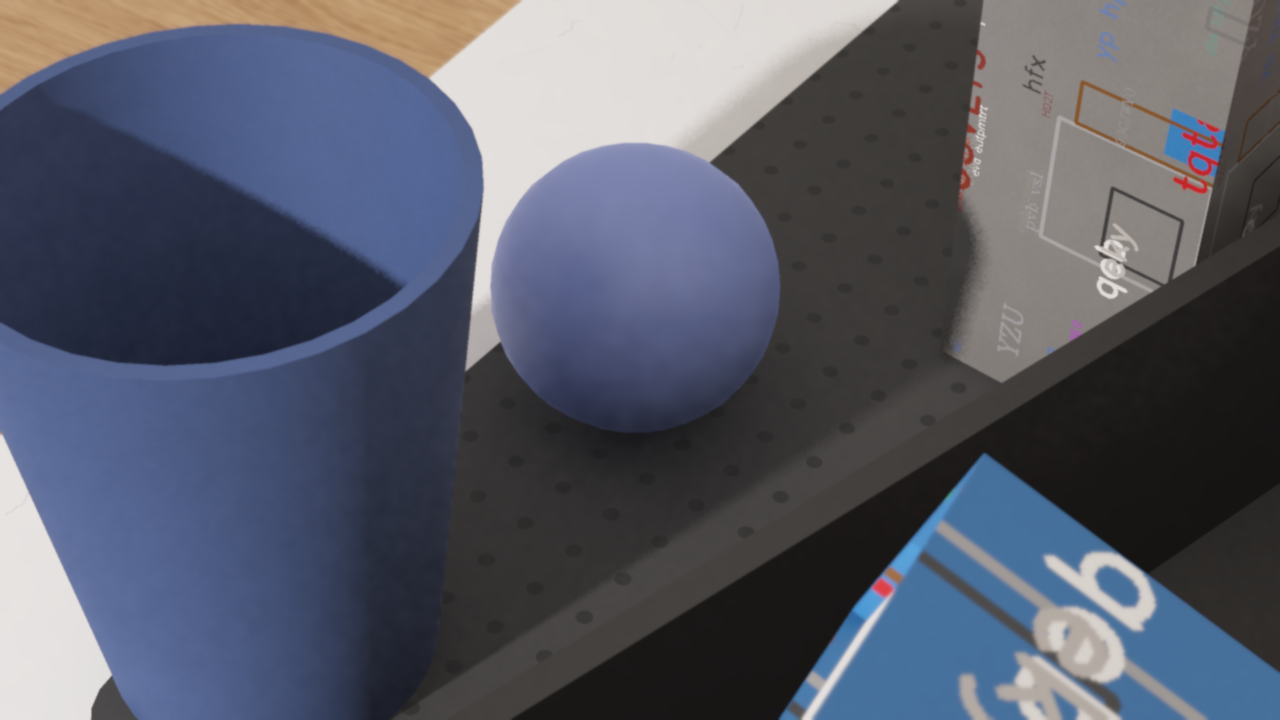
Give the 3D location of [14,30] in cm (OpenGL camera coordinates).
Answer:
(-44.3, 23.4, -165.2)

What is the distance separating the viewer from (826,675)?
0.261m

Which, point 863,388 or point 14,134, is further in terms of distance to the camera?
point 863,388

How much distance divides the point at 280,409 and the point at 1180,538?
0.186 m

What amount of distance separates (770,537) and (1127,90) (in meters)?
0.121

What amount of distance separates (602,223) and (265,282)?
0.207 ft

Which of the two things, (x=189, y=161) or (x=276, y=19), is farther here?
(x=276, y=19)

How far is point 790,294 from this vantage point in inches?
19.61

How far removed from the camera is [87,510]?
0.357 m

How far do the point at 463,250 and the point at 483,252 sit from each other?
0.531 feet

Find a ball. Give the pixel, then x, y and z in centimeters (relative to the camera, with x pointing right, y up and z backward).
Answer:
(634, 287), at (-0.1, 1.3, -42.9)

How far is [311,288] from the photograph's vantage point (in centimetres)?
41.5

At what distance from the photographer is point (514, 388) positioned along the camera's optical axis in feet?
1.565

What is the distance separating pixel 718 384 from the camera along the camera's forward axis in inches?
17.43

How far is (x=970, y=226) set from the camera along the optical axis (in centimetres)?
45.9

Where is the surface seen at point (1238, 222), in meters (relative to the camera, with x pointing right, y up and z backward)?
(0.111, 0.026, -0.434)

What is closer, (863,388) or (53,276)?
(53,276)

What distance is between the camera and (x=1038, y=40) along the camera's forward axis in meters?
0.421
